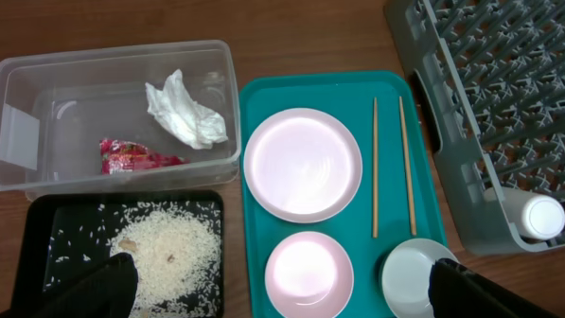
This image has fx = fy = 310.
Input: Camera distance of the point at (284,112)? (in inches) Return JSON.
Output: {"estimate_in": 19.7}
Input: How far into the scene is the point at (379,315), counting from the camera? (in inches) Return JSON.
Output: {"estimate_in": 17.5}
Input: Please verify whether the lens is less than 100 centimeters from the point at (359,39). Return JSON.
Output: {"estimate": true}
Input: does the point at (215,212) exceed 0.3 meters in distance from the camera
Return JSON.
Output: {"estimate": true}
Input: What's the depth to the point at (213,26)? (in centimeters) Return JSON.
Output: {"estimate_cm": 56.6}
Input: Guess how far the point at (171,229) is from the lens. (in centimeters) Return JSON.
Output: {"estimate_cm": 45.7}
